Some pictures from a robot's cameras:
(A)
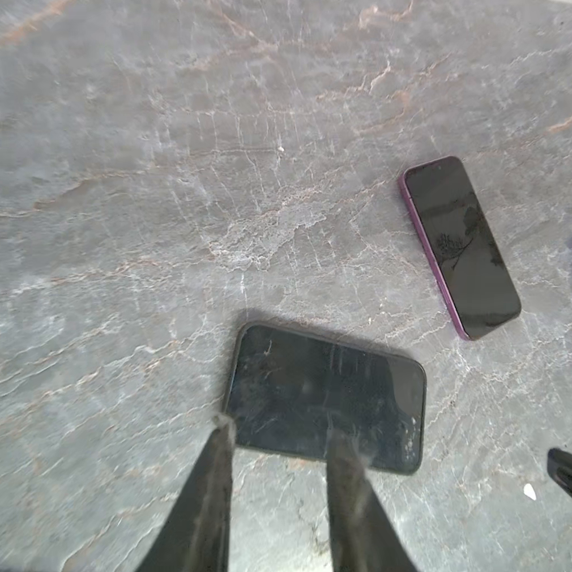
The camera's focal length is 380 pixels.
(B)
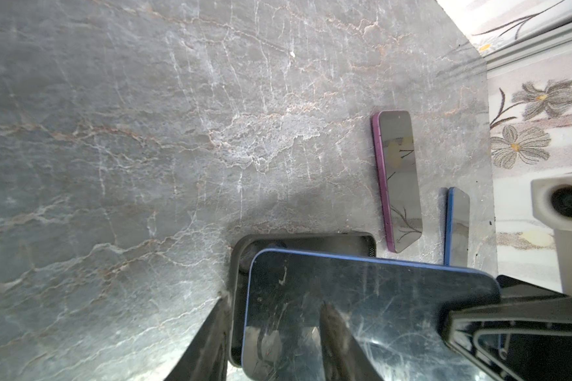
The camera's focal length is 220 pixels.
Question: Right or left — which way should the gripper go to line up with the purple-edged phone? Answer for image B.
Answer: Right.

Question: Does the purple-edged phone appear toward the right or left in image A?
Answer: Right.

